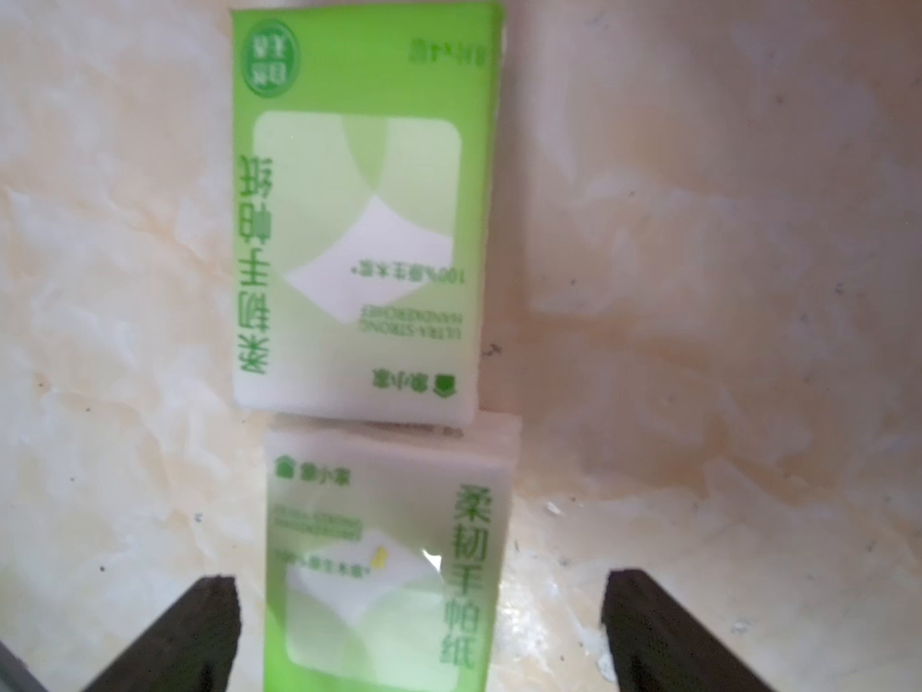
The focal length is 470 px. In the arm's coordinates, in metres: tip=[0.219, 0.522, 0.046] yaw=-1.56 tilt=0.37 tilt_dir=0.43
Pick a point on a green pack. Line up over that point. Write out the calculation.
Green pack: at (366, 89)
Spot straight below the gripper: (418, 604)
Error right in the picture ≈ -0.010 m
Error up in the picture ≈ 0.094 m
Picture right, in the arm's axes = (cos(yaw), sin(yaw)) = (cos(-1.56), sin(-1.56)) = (0.011, -1.000)
Picture up, in the arm's axes = (-sin(yaw), cos(yaw)) = (1.000, 0.011)
Move = error right * picture right + error up * picture up = -0.010 * (0.011, -1.000) + 0.094 * (1.000, 0.011) = (0.094, 0.011) m
New position = tip + move = (0.219, 0.522) + (0.094, 0.011) = (0.313, 0.533) m
Distance to move = sqrt(0.094^2 + 0.011^2) = 0.095 m
Lined up already (within 0.02 m)? 0.095 >= 0.02, so no
